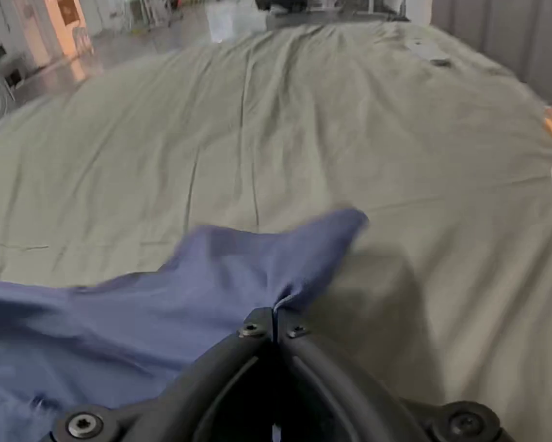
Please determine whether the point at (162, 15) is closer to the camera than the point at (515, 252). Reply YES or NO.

NO

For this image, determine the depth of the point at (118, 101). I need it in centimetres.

52.7

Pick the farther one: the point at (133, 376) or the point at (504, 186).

point at (504, 186)

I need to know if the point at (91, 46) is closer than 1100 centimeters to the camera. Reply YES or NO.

YES

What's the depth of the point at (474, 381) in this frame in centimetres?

14.8

